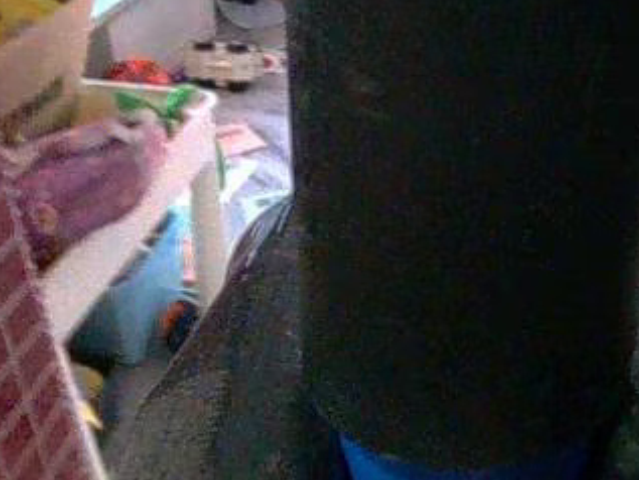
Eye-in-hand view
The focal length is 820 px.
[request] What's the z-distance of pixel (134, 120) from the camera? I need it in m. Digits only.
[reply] 0.960
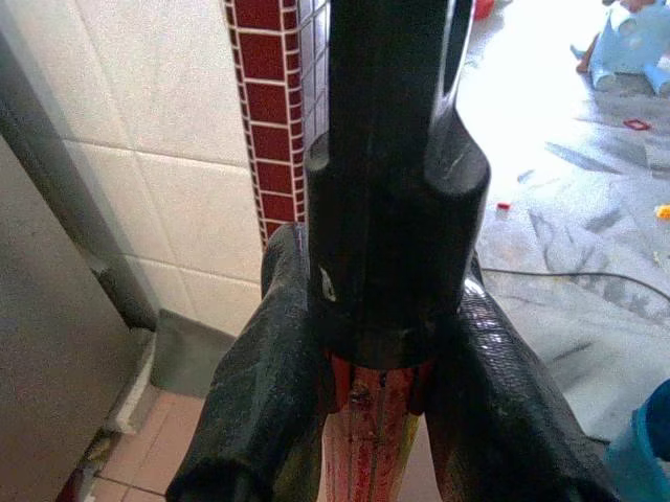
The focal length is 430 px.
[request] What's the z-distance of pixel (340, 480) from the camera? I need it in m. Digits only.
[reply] 0.103
